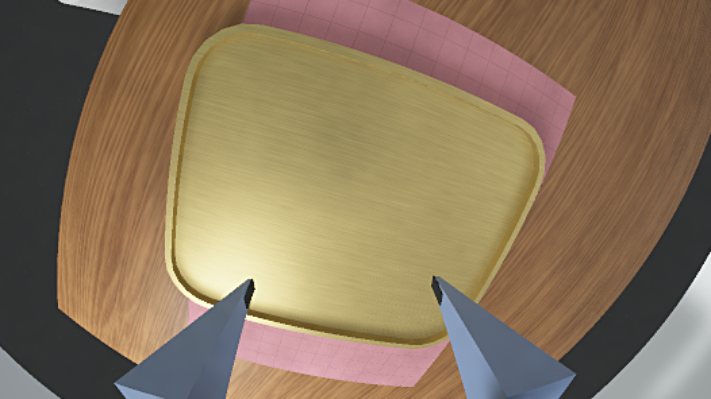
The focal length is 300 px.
Range to the tray at 339,188? Roughly is fine. Use a full sentence.
From the lens, the tray at 339,188 is about 23cm away.

Am I right that the spot at pixel 290,126 is closer to the camera than the spot at pixel 564,308, or not?
yes

What's farther from the viewpoint: the spot at pixel 222,50 or the spot at pixel 303,368? Use a full sentence.
In terms of distance to the camera, between the spot at pixel 222,50 and the spot at pixel 303,368 the larger belongs to the spot at pixel 303,368.

